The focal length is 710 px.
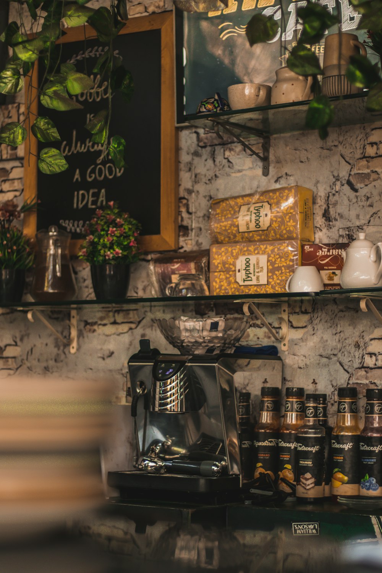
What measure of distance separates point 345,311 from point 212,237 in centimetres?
48

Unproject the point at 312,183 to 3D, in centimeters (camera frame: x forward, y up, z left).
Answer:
(226, 33, -39)

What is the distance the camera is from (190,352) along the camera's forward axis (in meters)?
2.13

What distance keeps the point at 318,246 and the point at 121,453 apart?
0.94 m

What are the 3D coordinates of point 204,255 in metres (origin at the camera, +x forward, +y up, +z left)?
(2.28, 0.10, -0.04)

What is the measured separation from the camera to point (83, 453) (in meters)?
2.27

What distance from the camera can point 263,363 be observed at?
2156mm

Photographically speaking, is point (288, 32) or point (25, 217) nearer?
point (288, 32)

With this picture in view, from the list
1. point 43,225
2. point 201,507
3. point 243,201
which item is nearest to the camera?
point 201,507

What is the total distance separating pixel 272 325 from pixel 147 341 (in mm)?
424

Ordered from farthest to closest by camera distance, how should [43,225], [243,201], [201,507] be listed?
[43,225], [243,201], [201,507]

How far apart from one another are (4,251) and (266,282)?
1.01 metres

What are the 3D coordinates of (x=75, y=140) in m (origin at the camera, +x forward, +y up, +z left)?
(2.68, 0.55, 0.44)

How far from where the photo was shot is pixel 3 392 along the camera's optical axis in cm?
194

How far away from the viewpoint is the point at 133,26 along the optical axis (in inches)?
101

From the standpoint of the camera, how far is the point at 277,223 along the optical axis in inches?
84.1

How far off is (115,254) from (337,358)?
2.62 feet

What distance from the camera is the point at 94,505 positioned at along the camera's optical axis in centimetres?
201

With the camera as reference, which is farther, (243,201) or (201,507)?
(243,201)

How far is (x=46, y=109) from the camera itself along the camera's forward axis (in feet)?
9.14

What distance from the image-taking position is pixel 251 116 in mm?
2129

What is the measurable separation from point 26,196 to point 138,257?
0.63 meters
